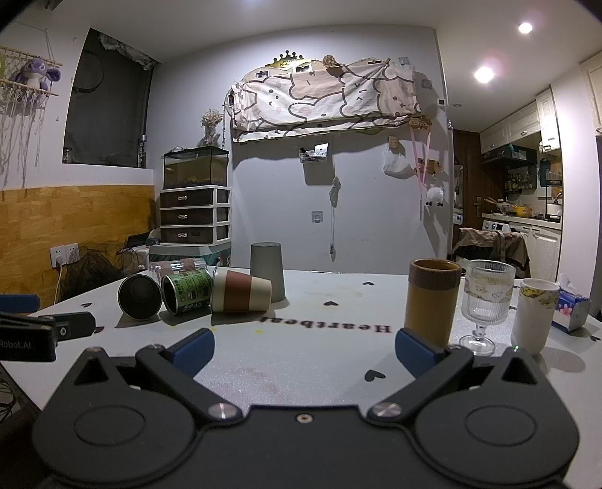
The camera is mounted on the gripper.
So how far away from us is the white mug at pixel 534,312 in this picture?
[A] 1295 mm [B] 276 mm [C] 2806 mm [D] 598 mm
B

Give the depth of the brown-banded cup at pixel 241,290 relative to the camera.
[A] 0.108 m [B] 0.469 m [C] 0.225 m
B

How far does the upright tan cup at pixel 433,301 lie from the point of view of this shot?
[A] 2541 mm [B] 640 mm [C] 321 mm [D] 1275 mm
C

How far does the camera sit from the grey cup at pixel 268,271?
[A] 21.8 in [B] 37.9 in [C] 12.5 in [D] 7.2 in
A

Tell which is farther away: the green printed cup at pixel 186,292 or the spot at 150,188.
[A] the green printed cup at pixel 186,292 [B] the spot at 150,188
B

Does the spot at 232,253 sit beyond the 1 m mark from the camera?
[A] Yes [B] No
A

